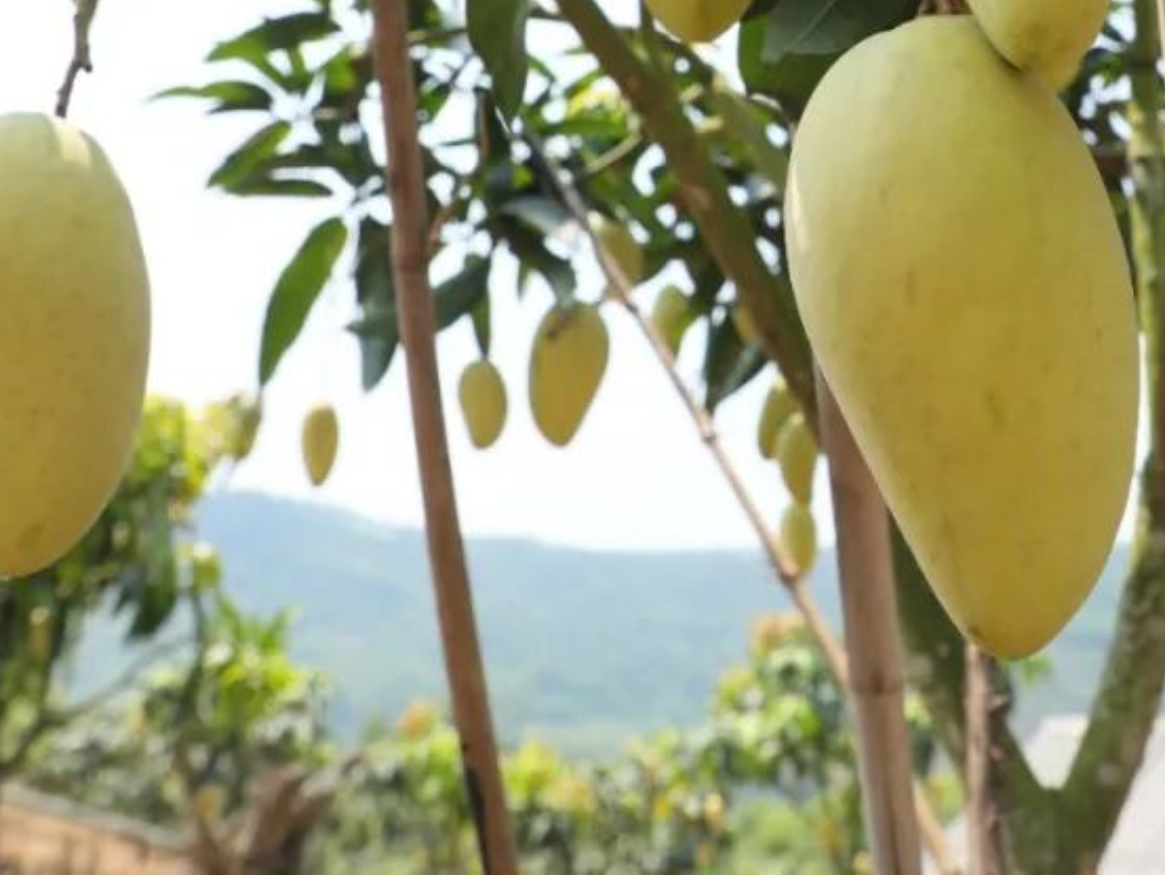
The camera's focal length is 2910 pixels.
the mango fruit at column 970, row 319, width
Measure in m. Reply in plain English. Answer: The physical width of the mango fruit at column 970, row 319 comes out to 0.070 meters.
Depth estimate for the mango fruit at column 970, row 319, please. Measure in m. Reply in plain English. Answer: Measured from the camera, the mango fruit at column 970, row 319 is 0.626 meters away.
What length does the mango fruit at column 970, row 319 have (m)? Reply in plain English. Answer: The object referred to as the mango fruit at column 970, row 319 is roughly 0.138 meters long.
